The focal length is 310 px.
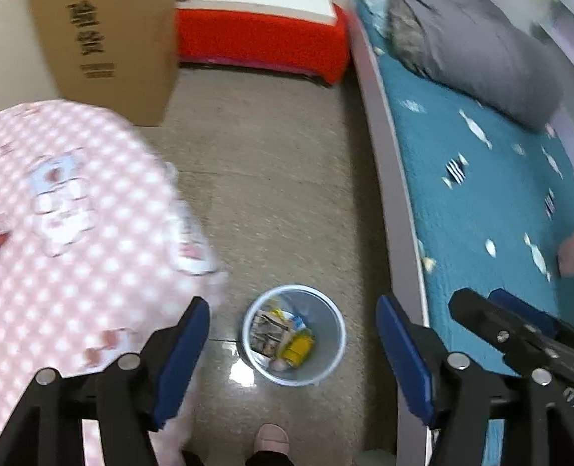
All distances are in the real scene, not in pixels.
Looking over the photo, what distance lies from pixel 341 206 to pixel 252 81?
0.75 meters

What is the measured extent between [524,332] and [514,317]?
13 mm

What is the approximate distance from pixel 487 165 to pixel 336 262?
632 mm

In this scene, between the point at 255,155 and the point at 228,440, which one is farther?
the point at 255,155

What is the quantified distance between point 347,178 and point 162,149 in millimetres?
756

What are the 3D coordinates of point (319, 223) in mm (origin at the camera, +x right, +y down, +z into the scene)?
(121, -36, 1123)

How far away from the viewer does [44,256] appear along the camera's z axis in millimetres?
241

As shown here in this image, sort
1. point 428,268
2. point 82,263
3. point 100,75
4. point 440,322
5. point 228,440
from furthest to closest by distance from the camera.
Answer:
1. point 100,75
2. point 228,440
3. point 428,268
4. point 440,322
5. point 82,263

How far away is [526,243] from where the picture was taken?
2.479 ft

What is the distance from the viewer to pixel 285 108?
131.2 cm

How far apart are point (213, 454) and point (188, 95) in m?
1.41

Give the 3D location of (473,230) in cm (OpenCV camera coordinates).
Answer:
(49.9, -0.4, 71.8)

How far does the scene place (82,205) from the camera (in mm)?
269

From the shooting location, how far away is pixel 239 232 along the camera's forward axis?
1.05 meters

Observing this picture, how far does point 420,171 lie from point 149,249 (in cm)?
71.0

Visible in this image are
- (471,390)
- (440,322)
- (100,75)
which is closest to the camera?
(471,390)

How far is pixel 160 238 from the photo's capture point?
0.27 metres

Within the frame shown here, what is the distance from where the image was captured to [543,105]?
0.89 metres

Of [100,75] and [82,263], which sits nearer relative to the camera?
[82,263]

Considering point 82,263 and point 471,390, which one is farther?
point 82,263

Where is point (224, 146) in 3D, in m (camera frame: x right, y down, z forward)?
(-0.250, -0.341, 1.169)

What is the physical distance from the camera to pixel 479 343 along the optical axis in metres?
0.59

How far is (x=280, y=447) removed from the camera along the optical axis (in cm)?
75.8
